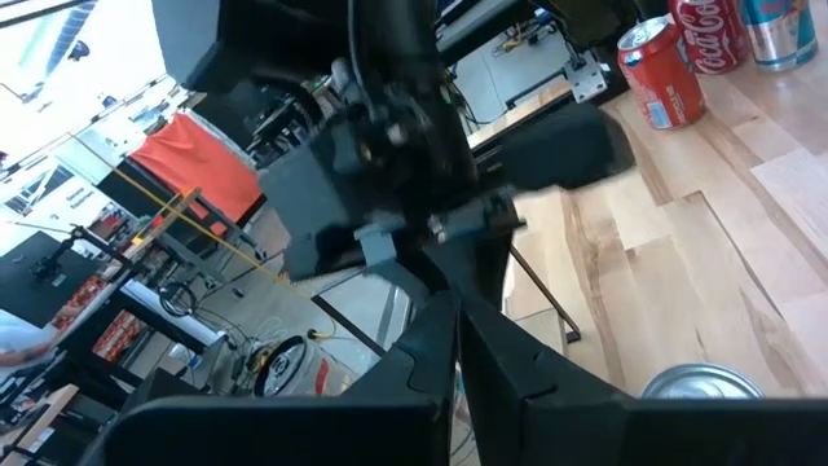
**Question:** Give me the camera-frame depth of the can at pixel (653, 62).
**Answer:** 46.5 cm

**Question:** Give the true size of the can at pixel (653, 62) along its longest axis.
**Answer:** 13.0 cm

